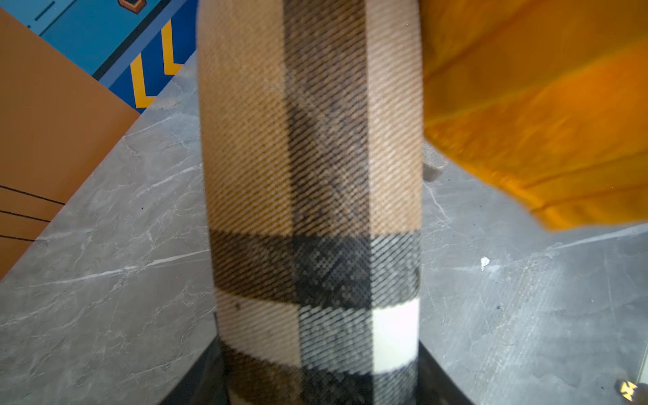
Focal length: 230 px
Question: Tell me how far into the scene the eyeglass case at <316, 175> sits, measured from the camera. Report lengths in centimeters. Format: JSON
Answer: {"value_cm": 5.7}

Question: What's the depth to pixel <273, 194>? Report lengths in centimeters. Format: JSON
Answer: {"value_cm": 6.0}

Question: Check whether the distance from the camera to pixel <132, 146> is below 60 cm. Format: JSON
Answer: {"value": true}

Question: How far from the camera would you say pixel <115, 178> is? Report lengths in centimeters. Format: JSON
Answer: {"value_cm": 39.1}

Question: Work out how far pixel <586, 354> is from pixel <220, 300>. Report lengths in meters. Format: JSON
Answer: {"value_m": 0.306}

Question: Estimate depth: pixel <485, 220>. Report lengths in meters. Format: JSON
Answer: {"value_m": 0.245}

